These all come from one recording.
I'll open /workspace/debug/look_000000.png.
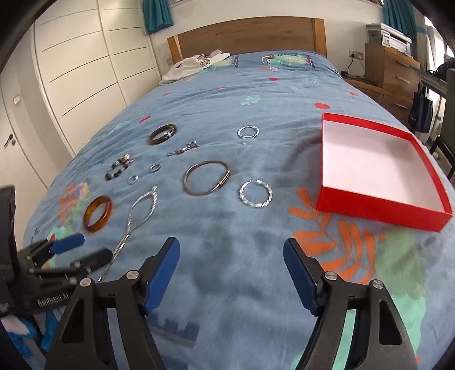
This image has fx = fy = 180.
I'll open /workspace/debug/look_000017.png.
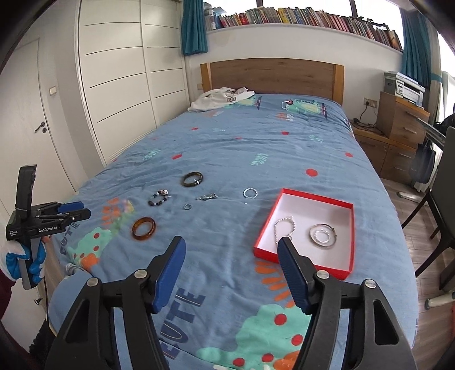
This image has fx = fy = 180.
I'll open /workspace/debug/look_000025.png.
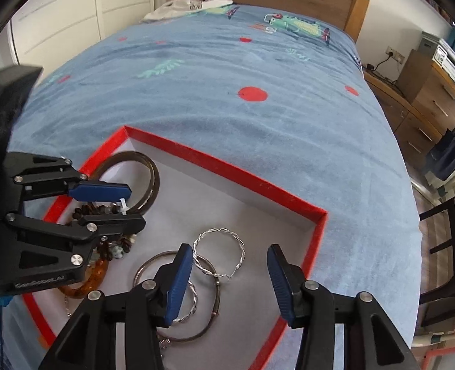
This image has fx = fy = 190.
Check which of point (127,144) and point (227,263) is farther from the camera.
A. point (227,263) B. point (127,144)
B
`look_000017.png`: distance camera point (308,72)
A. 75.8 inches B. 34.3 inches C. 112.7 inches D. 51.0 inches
D
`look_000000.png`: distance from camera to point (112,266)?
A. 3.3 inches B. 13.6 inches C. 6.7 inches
C
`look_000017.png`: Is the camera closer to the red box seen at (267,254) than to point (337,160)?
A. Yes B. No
A
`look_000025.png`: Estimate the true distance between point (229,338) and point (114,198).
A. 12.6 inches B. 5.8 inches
B
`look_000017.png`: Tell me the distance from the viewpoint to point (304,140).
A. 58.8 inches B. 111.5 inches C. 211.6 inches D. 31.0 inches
D
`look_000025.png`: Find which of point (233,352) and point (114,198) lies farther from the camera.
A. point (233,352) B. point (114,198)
B
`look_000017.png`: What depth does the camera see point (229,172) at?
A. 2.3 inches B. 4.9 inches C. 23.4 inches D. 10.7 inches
C
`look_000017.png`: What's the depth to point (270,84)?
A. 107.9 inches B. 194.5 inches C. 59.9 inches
C
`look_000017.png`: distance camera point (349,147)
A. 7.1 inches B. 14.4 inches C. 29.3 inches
C
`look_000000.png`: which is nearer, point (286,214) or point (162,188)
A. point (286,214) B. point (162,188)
A
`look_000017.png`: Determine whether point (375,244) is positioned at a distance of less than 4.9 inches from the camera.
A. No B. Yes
A
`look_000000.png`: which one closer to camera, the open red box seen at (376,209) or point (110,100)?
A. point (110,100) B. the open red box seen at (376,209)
B
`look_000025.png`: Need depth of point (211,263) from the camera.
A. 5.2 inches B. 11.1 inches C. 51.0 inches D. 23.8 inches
A
